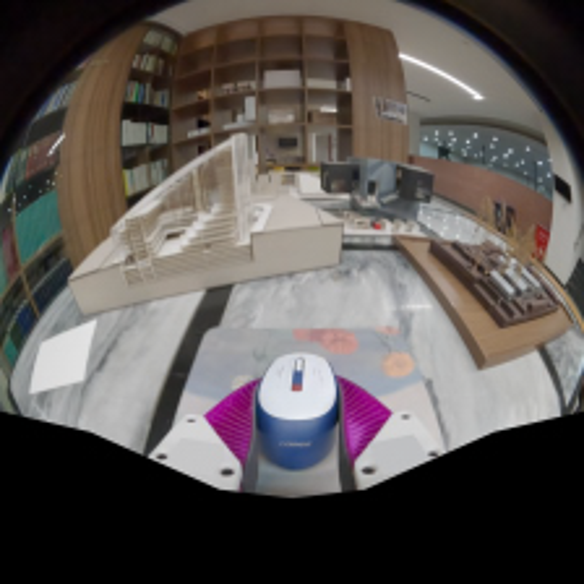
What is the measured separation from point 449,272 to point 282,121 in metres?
2.849

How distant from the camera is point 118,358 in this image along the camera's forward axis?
237 mm

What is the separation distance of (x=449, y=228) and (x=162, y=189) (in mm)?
979

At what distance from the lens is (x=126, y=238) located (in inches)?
11.41

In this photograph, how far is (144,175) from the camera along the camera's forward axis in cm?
168.4

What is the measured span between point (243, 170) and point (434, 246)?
1.457 feet

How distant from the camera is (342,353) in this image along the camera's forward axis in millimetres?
254

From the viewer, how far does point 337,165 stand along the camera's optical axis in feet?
1.936

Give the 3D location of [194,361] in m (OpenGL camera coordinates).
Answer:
(-0.117, -0.083, -0.246)

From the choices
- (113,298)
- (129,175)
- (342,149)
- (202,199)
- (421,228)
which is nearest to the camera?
(113,298)

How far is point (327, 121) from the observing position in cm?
237.3

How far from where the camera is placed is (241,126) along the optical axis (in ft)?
6.789

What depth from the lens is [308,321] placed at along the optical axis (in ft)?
0.998

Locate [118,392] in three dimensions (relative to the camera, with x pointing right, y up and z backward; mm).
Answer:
(-211, -122, -192)

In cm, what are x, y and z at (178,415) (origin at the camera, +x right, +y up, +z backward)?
(-11.4, -12.4, -18.2)

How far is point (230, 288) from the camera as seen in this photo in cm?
38.0

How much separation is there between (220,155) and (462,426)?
465 mm

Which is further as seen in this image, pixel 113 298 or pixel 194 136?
pixel 194 136

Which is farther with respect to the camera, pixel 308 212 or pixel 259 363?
pixel 308 212

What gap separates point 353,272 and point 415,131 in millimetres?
7836

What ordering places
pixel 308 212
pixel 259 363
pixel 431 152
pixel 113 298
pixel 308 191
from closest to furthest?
pixel 259 363
pixel 113 298
pixel 308 212
pixel 308 191
pixel 431 152

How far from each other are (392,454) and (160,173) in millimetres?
2804

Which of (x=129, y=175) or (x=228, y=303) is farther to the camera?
(x=129, y=175)
